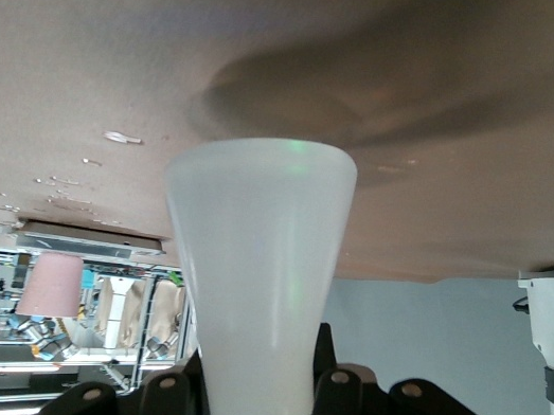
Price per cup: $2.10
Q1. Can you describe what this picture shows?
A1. A translucent white, cup-like object sits between dark gripper parts against a brownish-beige surface, with a pink object and metallic equipment off to the left.

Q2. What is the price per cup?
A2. The price is $2.10 per cup.

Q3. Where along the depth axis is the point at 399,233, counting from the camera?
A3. 35.8 cm

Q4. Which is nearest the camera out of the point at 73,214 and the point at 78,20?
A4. the point at 78,20

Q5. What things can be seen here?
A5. A translucent white cup-like object, black gripper parts, a pink tapered object, metallic equipment and a white device at the right edge.

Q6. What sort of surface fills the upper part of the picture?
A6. A smooth brownish-beige surface

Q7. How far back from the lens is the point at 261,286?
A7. 12.4 cm

